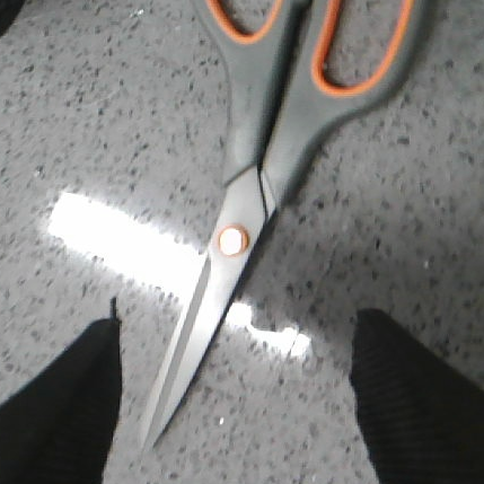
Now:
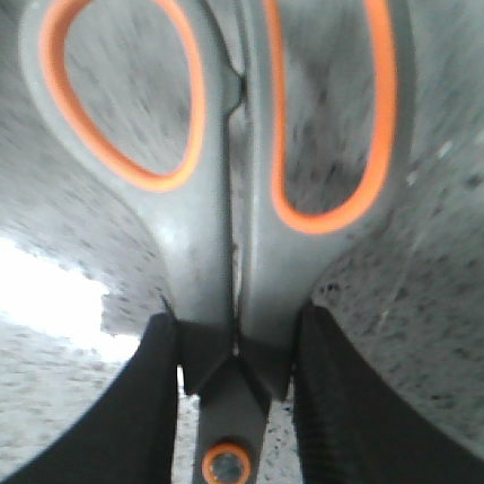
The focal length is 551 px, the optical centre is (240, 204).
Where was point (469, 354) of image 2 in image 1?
[476, 163]
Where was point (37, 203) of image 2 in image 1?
[84, 32]
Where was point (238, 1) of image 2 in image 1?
out of view
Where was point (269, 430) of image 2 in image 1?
[279, 232]
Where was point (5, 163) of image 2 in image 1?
out of view
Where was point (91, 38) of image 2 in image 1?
out of view
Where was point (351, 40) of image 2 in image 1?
out of view
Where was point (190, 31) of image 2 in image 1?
out of view
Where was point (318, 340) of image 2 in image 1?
on the gripper
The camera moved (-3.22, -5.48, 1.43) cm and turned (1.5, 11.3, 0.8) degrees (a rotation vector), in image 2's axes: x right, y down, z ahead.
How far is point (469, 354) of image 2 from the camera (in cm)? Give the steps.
In image 1: (476, 163)
Lens distortion: small
Corrected for the turn = (476, 163) rotated by (-1.5, -11.3, -0.8) degrees = (355, 177)
Parallax in y = 177 − 354 = -177 px
Pixels from centre = 177 − 204 = -27 px
Depth = (focal length × move down − pixels from centre × move ahead) ÷ parallax = (551 × (-5.48) − (-27) × 1.43) ÷ (-177) = (-3019.48 − (-38.61)) ÷ (-177) = -2980.87 ÷ (-177) = 16.8 cm
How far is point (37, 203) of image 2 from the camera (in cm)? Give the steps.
In image 1: (84, 32)
Lens distortion: small
Corrected for the turn = (84, 32) rotated by (-1.5, -11.3, -0.8) degrees = (-43, 38)
Parallax in y = 38 − 203 = -165 px
Pixels from centre = 38 − 204 = -166 px
Depth = (focal length × move down − pixels from centre × move ahead) ÷ parallax = (551 × (-5.48) − (-166) × 1.43) ÷ (-165) = (-3019.48 − (-237.38)) ÷ (-165) = -2782.1 ÷ (-165) = 16.9 cm
